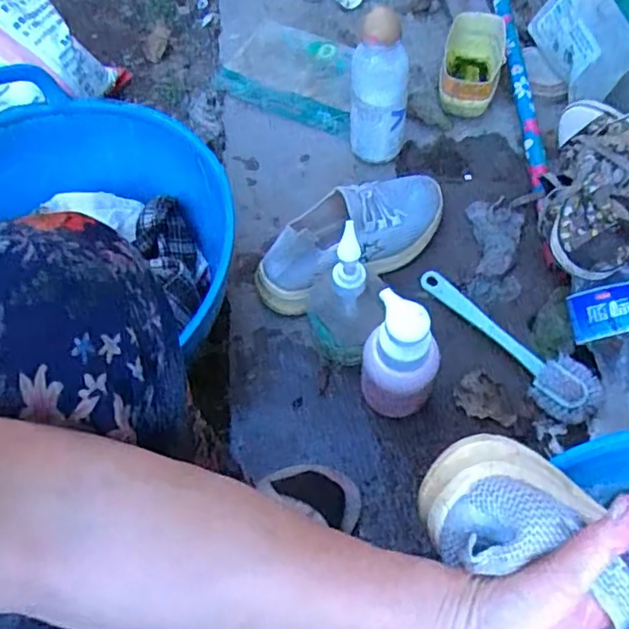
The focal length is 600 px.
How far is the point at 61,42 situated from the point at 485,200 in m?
0.597

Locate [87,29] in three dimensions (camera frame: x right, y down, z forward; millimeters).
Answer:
(-419, -526, 1090)

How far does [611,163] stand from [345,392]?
1.173 feet

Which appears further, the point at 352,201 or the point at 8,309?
the point at 352,201

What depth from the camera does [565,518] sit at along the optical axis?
0.304 m

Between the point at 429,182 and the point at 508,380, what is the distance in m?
0.237

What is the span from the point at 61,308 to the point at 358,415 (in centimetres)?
37.9

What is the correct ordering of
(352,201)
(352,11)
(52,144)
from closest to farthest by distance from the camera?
(352,201) < (52,144) < (352,11)

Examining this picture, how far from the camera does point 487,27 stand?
2.639 feet

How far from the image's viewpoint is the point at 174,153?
668 mm

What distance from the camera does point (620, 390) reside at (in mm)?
549

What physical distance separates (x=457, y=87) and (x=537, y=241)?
22.5 cm

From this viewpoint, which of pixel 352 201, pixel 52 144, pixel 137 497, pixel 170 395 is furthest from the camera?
pixel 52 144

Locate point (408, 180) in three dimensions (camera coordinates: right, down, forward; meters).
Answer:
(0.109, -0.155, 0.677)

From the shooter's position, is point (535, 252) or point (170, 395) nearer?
point (170, 395)

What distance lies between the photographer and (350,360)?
1.991 ft

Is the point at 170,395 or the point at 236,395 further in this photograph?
the point at 236,395

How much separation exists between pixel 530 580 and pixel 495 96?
65.5 cm

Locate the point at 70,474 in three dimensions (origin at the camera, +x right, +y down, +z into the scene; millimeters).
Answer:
(-93, 60, 242)

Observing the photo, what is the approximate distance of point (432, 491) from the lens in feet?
1.117

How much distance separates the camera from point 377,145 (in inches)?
28.32

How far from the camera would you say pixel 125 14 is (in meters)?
1.018

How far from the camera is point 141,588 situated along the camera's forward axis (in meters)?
0.248
